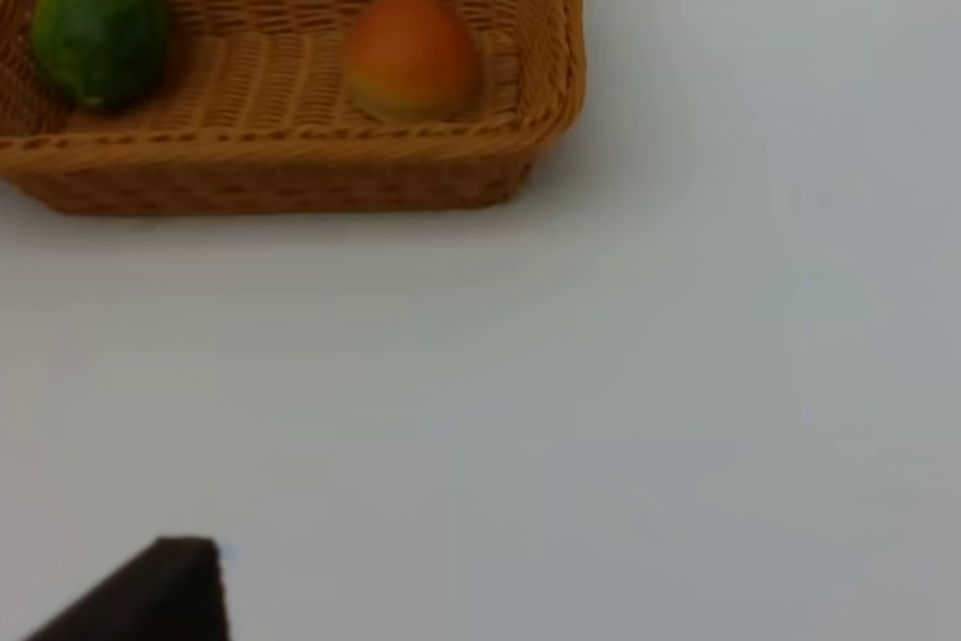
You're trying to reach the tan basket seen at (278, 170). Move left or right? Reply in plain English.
The tan basket? left.
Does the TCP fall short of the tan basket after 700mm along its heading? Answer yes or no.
No.
